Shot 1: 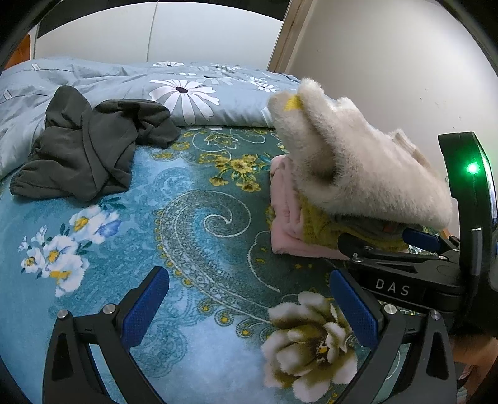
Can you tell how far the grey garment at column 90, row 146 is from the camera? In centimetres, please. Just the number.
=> 26.4
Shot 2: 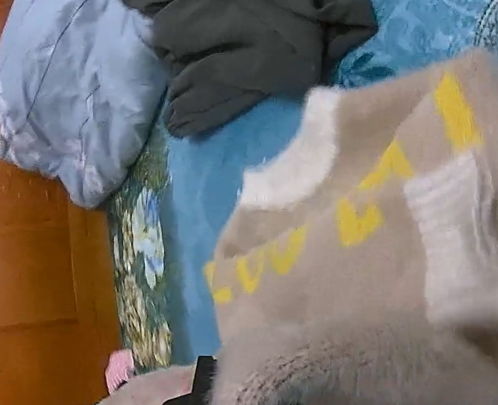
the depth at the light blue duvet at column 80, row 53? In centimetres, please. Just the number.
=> 67.3
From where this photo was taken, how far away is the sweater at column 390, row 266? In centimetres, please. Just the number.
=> 17.7
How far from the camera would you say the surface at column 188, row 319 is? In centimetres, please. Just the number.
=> 59.4
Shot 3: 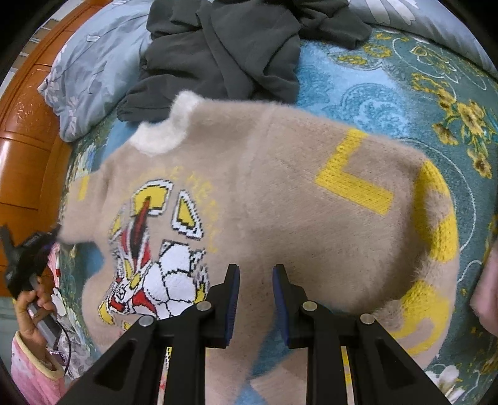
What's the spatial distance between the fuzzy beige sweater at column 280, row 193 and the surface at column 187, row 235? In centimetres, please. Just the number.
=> 9.5
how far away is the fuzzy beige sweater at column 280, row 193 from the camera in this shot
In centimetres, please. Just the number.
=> 14.6
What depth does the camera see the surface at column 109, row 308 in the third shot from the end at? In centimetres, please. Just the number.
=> 6.1
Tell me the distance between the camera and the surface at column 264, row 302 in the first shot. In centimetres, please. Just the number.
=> 23.3
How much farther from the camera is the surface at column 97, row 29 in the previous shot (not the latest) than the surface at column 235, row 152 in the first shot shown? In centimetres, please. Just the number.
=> 21.6
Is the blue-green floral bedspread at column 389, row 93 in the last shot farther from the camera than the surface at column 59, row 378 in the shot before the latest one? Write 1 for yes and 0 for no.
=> 0
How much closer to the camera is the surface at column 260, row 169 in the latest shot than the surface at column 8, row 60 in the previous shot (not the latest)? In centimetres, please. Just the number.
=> 60.0
